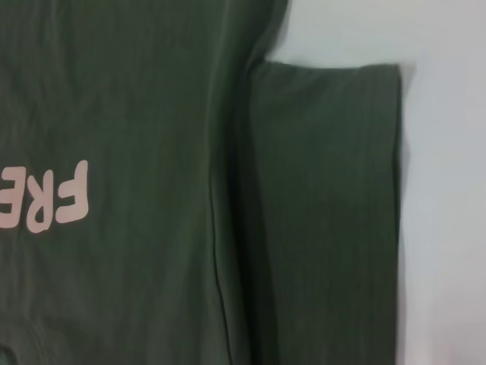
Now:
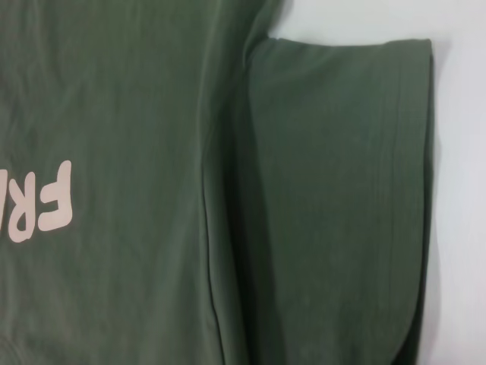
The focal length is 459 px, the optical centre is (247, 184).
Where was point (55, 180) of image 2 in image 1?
[72, 178]
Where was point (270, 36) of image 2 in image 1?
[267, 59]
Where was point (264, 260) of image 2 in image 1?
[260, 247]
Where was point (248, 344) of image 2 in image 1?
[245, 317]
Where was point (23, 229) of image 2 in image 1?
[41, 221]
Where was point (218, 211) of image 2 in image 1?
[221, 205]
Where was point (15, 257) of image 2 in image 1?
[33, 245]
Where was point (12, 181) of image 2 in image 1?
[31, 177]
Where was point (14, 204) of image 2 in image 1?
[32, 199]
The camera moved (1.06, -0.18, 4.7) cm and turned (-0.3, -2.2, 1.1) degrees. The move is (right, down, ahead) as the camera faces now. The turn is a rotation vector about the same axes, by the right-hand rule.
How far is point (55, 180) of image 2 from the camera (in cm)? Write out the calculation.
Same point in image 1: (72, 178)
Lens distortion: small
Corrected for the turn = (72, 178) rotated by (0.3, 2.2, -1.1) degrees = (92, 179)
Parallax in x = 92 − 55 = 37 px
Pixels from centre = 92 − 247 = -155 px
Depth = (focal length × move right − pixels from centre × move ahead) / parallax = (459 × 1.06 − (-155) × 4.7) / 37 = (486.54 − (-728.5)) / 37 = 1215.04 / 37 = 32.8 cm
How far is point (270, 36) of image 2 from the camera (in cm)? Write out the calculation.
Same point in image 1: (267, 59)
Lens distortion: small
Corrected for the turn = (267, 59) rotated by (0.3, 2.2, -1.1) degrees = (282, 56)
Parallax in y = 56 − 36 = 20 px
Pixels from centre = 56 − 184 = -128 px
Depth = (focal length × move down − pixels from centre × move ahead) / parallax = (459 × (-0.18) − (-128) × 4.7) / 20 = (-82.62 − (-601.6)) / 20 = 518.98 / 20 = 25.9 cm
